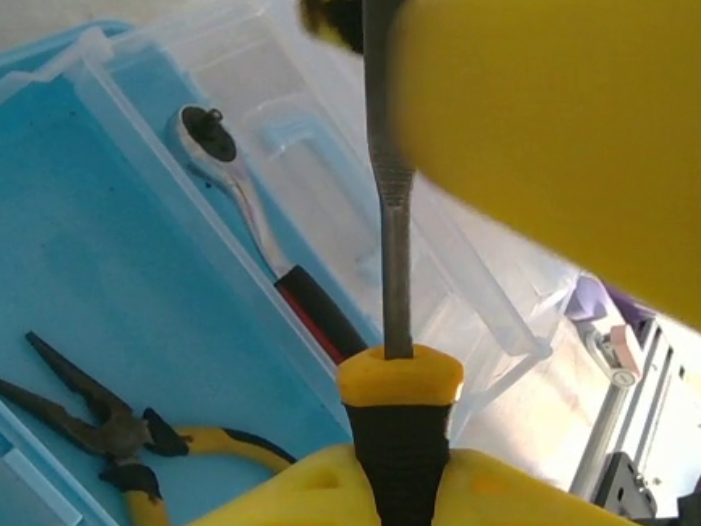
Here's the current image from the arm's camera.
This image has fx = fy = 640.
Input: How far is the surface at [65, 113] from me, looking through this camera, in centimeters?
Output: ~32.9 cm
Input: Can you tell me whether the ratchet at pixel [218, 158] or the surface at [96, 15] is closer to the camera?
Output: the ratchet at pixel [218, 158]
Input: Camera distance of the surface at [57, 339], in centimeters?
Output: ~29.3 cm
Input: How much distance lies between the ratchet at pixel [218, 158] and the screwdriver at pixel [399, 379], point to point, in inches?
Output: ~8.2 in
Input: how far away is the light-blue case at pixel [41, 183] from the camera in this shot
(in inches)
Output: ~12.3 in
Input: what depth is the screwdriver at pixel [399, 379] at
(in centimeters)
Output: ~8.2 cm
